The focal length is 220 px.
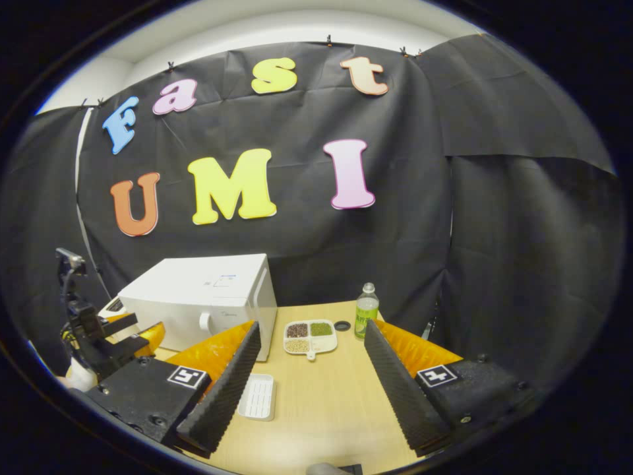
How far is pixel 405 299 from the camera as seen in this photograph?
0.910 meters

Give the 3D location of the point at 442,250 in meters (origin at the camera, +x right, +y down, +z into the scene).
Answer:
(0.570, 0.061, 0.828)

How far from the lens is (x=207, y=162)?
0.729 m

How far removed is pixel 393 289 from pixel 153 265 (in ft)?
3.668

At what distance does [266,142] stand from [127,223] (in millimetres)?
769

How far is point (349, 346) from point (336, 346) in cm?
3.8

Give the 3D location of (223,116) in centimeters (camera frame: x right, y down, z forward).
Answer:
(-37.4, -57.7, 67.9)

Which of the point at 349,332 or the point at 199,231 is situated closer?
the point at 349,332

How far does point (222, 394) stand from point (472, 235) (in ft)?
2.938

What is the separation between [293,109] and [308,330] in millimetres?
932

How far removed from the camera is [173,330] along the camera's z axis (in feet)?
1.403

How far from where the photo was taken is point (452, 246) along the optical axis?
0.793m

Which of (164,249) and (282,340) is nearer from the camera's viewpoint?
(282,340)

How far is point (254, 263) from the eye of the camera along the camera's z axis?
2.078 feet

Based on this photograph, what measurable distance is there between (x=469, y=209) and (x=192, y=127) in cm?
118.7

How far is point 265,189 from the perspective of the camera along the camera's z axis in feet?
2.568

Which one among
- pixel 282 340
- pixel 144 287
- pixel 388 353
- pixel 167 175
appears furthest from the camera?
pixel 167 175

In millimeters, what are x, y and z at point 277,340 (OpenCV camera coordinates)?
(-119, 371, 593)

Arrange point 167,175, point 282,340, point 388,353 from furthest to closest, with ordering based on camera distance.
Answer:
point 167,175 > point 282,340 > point 388,353

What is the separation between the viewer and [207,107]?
64.9 centimetres

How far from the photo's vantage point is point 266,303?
59.1cm

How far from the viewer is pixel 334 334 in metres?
0.601

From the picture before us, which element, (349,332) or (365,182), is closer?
(349,332)
